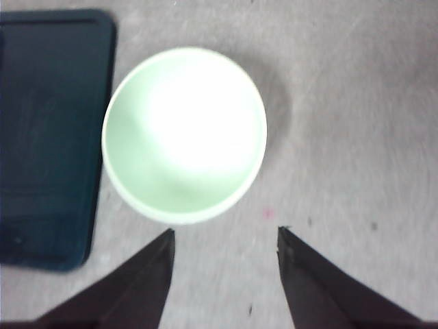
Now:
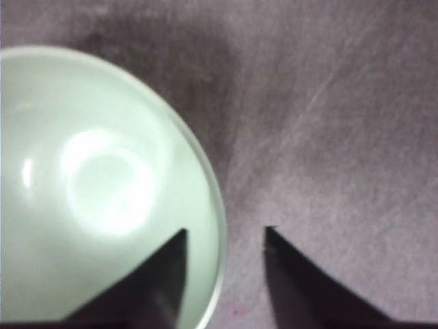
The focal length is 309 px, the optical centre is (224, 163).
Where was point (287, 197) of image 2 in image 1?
[297, 140]
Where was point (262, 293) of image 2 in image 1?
[284, 199]
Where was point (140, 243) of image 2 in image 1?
[211, 171]
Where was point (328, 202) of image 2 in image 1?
[321, 141]
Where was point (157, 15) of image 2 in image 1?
[227, 49]
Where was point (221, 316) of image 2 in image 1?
[259, 216]
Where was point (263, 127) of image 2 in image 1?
[282, 102]
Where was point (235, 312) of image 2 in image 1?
[268, 213]
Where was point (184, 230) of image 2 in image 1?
on the gripper
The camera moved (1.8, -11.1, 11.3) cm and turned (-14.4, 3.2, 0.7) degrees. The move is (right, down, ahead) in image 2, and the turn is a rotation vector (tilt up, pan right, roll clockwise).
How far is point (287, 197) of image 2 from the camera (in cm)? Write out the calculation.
Match in image 1: (297, 140)
Lens distortion: small
Corrected for the turn = (297, 140) rotated by (14.4, -3.2, -0.7) degrees = (281, 59)
Disparity in y = 59 - 197 = -138 px
Pixels from centre = 59 - 163 = -104 px
Depth = (focal length * move down - pixels from centre * move ahead) / disparity = (309 * (-11.1) - (-104) * 11.3) / (-138) = (-3429.9 - (-1175.2)) / (-138) = -2254.7 / (-138) = 16.3 cm
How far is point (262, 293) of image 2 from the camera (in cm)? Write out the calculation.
Match in image 1: (284, 199)
Lens distortion: small
Corrected for the turn = (284, 199) rotated by (14.4, -3.2, -0.7) degrees = (266, 120)
Disparity in y = 120 - 293 = -173 px
Pixels from centre = 120 - 163 = -43 px
Depth = (focal length * move down - pixels from centre * move ahead) / disparity = (309 * (-11.1) - (-43) * 11.3) / (-173) = (-3429.9 - (-485.9)) / (-173) = -2944 / (-173) = 17.0 cm
